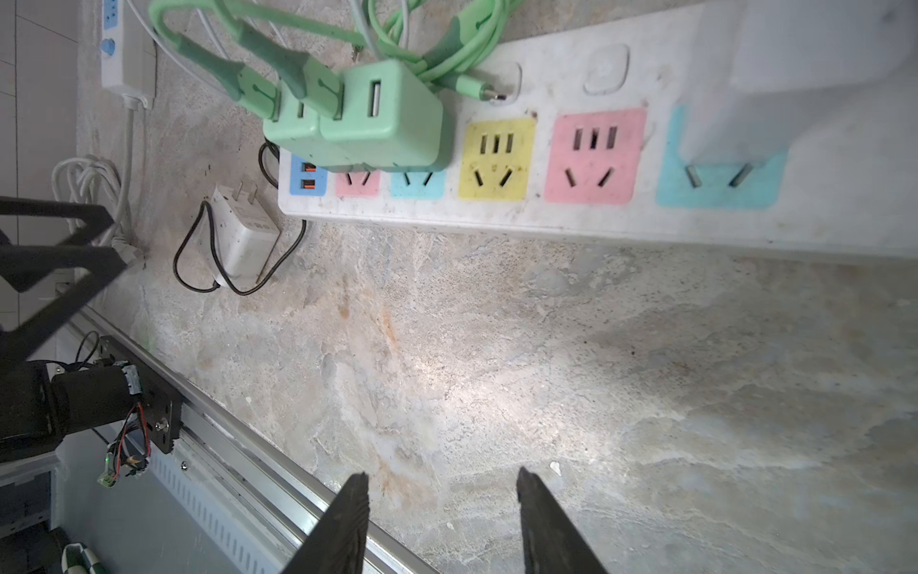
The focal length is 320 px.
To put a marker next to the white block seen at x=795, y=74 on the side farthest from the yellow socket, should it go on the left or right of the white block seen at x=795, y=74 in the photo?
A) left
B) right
B)
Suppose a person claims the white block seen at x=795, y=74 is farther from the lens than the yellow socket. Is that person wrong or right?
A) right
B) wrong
B)
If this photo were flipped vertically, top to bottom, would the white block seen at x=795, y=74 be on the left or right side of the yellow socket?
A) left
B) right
B)
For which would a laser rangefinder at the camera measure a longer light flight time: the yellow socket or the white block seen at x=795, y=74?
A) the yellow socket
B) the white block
A)
